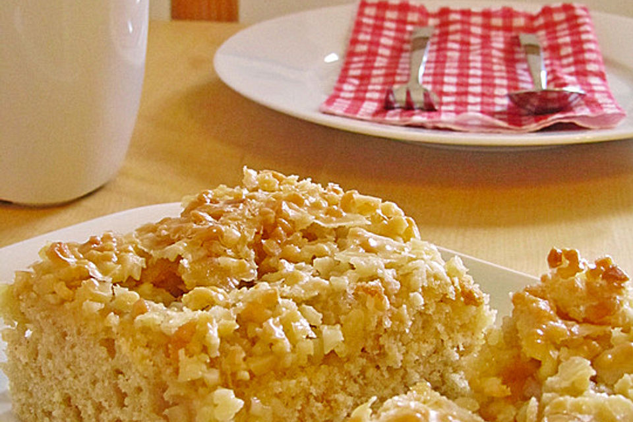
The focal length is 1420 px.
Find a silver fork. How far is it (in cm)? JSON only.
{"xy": [415, 75], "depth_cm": 65.2}
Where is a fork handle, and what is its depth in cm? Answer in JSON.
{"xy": [419, 53], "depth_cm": 68.6}
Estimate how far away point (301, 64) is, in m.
0.684
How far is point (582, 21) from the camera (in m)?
0.716
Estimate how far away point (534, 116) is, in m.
0.607
